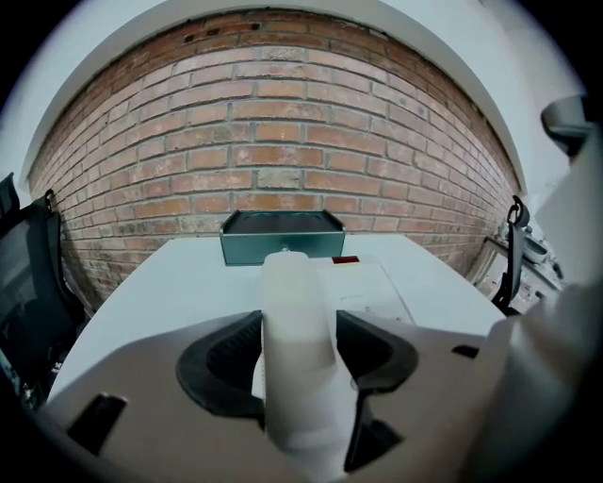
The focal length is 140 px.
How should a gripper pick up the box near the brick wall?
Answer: Grip it firmly by its sides and keep it level.
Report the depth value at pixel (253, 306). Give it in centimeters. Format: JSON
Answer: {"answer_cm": 19.6}
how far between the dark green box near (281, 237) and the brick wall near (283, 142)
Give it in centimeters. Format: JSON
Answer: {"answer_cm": 24.0}
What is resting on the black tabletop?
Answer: The tabletop is white, not black; a dark green box rests on it.
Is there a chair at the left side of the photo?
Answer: Yes, a dark chair is partly visible on the left.
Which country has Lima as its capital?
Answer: Peru
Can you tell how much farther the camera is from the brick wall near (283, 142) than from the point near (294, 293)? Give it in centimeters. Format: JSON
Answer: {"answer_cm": 19.5}
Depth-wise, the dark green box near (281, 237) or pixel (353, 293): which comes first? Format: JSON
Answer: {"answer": "pixel (353, 293)"}
